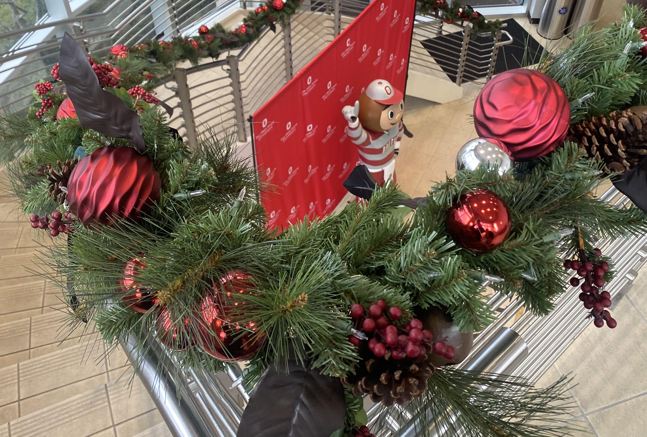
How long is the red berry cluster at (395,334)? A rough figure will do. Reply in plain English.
Maybe 13 centimeters.

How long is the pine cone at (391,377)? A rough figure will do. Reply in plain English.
Maybe 10 centimeters.

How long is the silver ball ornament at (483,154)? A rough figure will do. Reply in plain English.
Maybe 8 centimeters.

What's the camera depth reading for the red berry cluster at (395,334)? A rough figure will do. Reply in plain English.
I'd say 67 centimeters.

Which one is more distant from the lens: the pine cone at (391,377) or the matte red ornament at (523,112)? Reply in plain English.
The matte red ornament is further away.

